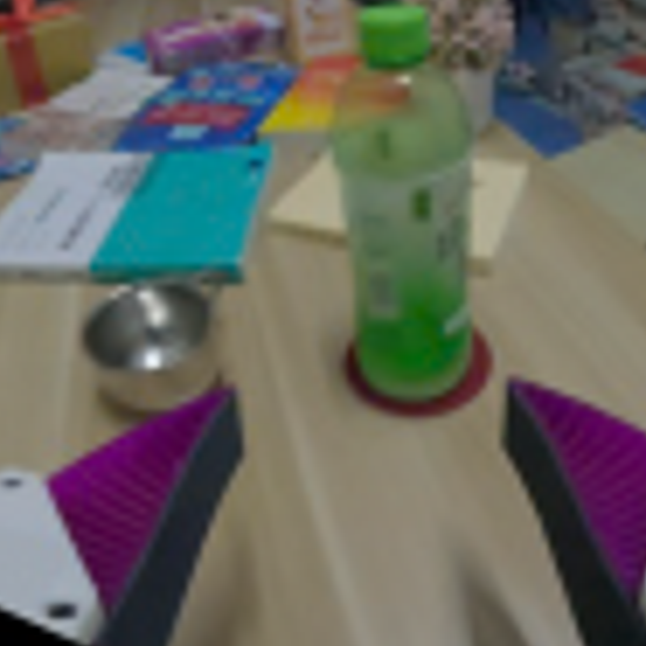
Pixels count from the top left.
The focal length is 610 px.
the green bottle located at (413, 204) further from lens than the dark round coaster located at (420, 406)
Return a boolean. False
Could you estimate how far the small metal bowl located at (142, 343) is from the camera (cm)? It's 37 cm away.
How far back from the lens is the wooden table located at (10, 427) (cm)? Its depth is about 36 cm.
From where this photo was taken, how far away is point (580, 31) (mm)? Estimated at 2147 mm.
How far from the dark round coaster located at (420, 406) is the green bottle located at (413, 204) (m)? ~0.14 m
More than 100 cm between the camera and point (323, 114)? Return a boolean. False
